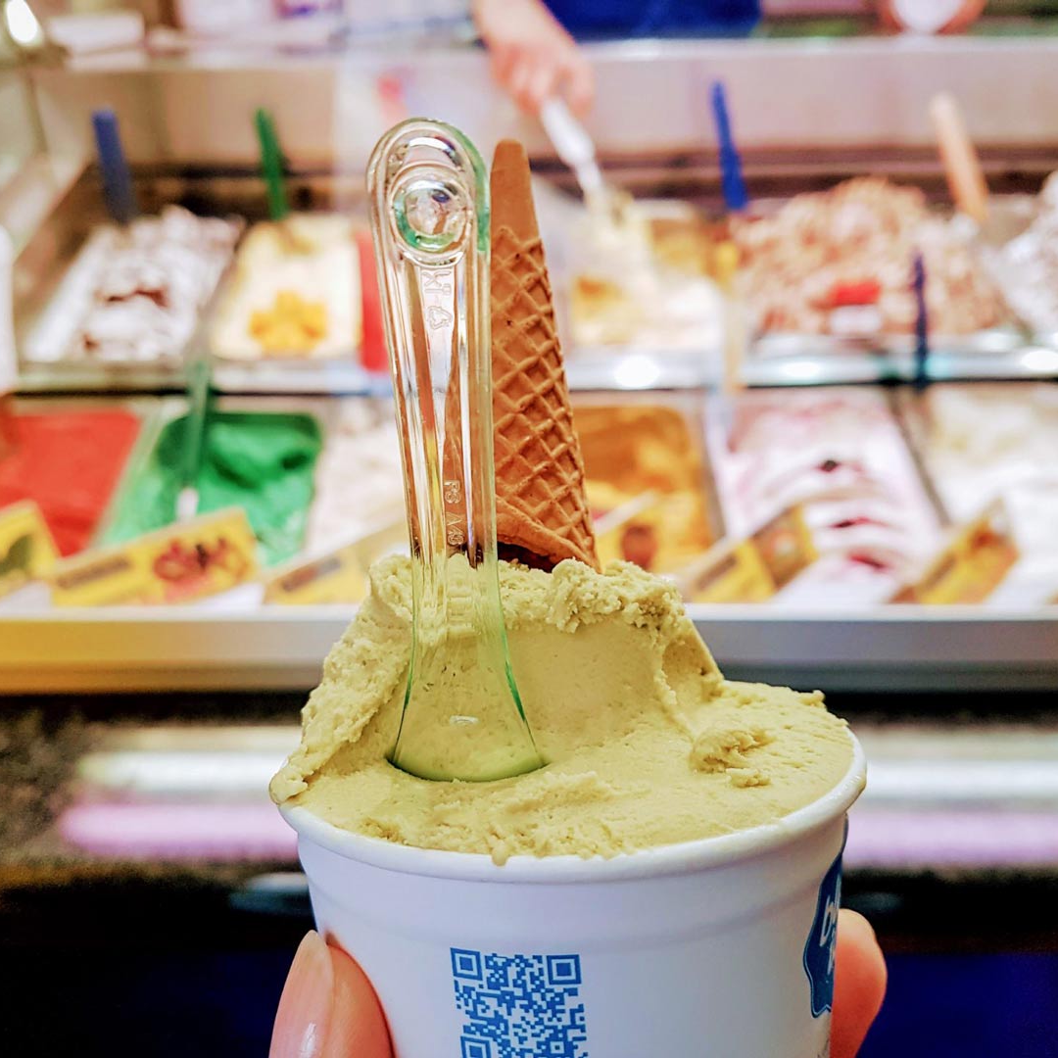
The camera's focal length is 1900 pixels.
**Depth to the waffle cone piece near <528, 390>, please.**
27.0 centimeters.

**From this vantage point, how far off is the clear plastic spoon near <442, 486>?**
24.9 centimeters.

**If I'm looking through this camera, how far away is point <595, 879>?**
23.8 centimeters.

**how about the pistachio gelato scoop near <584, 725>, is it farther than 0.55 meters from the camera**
No.

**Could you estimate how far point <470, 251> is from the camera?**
24.0 centimeters.

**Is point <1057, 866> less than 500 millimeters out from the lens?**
Yes.

